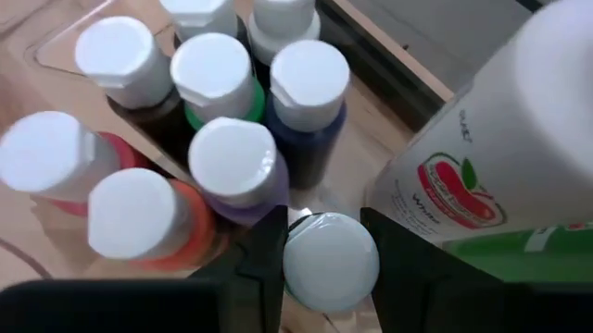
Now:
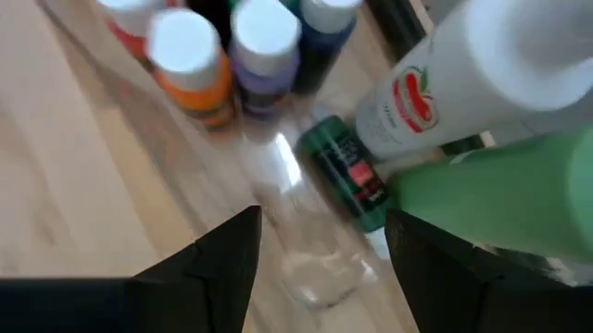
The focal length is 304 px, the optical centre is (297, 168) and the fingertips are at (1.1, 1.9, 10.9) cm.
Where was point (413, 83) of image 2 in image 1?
[452, 175]
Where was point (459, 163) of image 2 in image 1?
[541, 251]
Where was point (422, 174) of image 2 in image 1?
[486, 257]
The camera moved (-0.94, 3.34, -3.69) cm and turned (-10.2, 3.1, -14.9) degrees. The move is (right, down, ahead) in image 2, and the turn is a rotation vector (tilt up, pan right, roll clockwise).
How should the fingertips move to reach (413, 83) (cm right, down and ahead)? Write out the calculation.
In image 1: (452, 175)
Lens distortion: small
Corrected for the turn = (452, 175) rotated by (10.2, -3.1, 14.9) degrees = (432, 158)
Parallax in y = 158 - 83 = 75 px
Pixels from centre = 158 - 168 = -10 px
Depth = (focal length * move down - pixels from centre * move ahead) / parallax = (304 * 3.34 - (-10) * (-3.69)) / 75 = (1015.36 - 36.9) / 75 = 978.46 / 75 = 13.0 cm
Right of the camera = (x - centre x) * depth / focal length = (413 - 297) * 13.0 / 304 = 5.0 cm
Down from the camera = (y - centre y) * depth / focal length = (83 - 168) * 13.0 / 304 = -3.6 cm
Offset = (right, down, depth) - fingertips = (5.0, -3.6, 13.0) - (1.1, 1.9, 10.9) = (3.9, -5.5, 2.1) cm
Would closing now pinch that exact spot? no
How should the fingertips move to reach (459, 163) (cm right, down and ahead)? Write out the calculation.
In image 1: (541, 251)
Lens distortion: small
Corrected for the turn = (541, 251) rotated by (10.2, -3.1, 14.9) degrees = (485, 246)
Parallax in y = 246 - 163 = 83 px
Pixels from centre = 246 - 168 = 78 px
Depth = (focal length * move down - pixels from centre * move ahead) / parallax = (304 * 3.34 - 78 * (-3.69)) / 83 = (1015.36 - (-287.82)) / 83 = 1303.18 / 83 = 15.7 cm
Right of the camera = (x - centre x) * depth / focal length = (459 - 297) * 15.7 / 304 = 8.4 cm
Down from the camera = (y - centre y) * depth / focal length = (163 - 168) * 15.7 / 304 = -0.3 cm
Offset = (right, down, depth) - fingertips = (8.4, -0.3, 15.7) - (1.1, 1.9, 10.9) = (7.3, -2.2, 4.8) cm
Would closing now pinch that exact spot? no
